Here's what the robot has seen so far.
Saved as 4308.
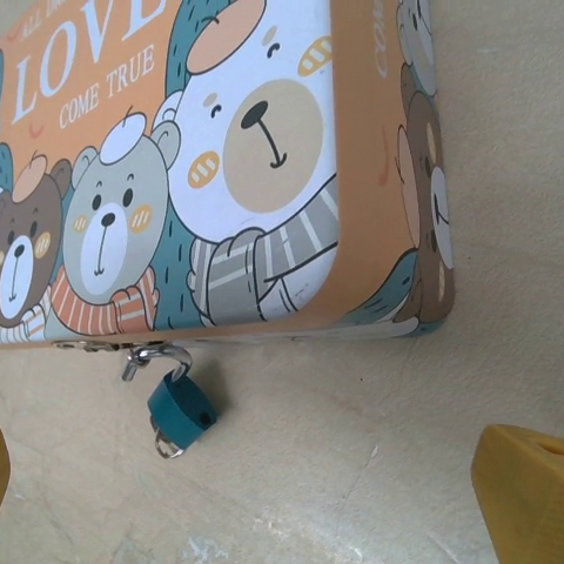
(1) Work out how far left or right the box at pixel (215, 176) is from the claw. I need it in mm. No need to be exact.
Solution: 6 millimetres to the left
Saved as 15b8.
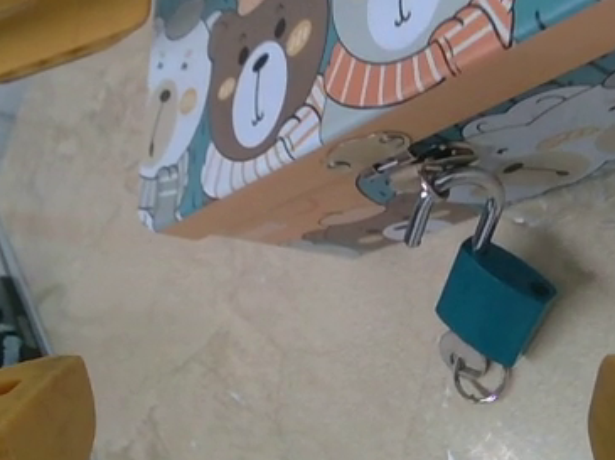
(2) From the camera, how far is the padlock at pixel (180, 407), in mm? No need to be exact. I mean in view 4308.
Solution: 163 millimetres
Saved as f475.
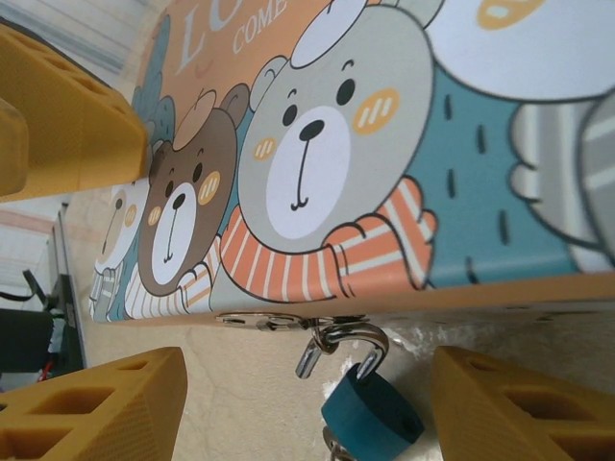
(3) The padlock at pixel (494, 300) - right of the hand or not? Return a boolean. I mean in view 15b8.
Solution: true
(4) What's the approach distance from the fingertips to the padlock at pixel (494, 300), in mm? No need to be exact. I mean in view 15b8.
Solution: 56 millimetres
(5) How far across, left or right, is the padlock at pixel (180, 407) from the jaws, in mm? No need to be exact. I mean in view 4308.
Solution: 22 millimetres to the left
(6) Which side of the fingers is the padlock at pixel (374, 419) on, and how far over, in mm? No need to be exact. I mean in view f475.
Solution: 16 millimetres to the right
